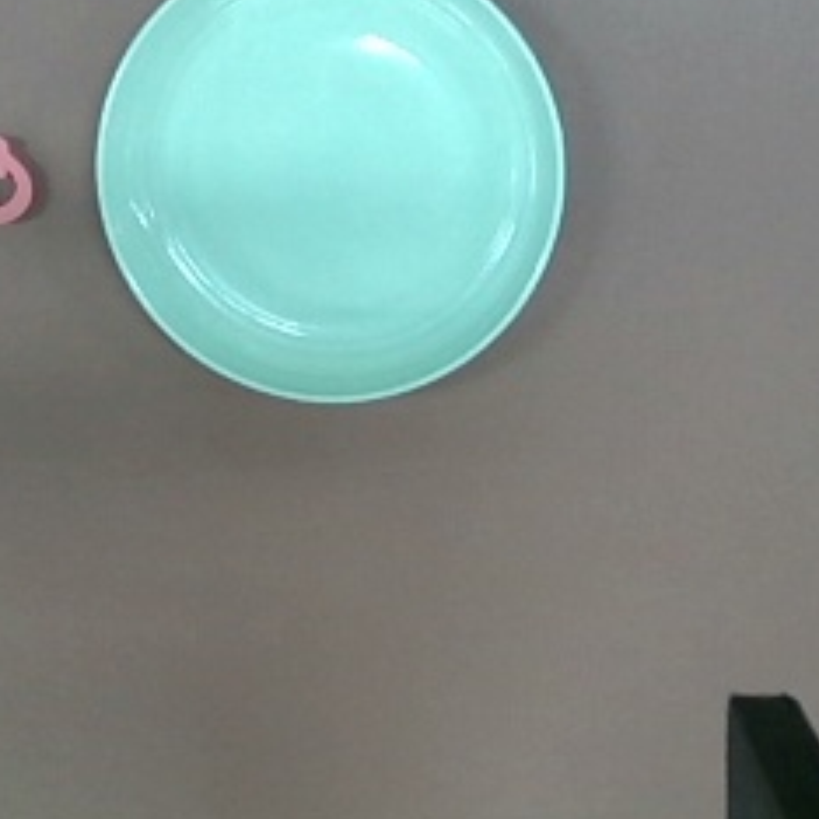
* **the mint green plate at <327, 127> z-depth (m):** 0.590
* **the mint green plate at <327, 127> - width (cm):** 19.8
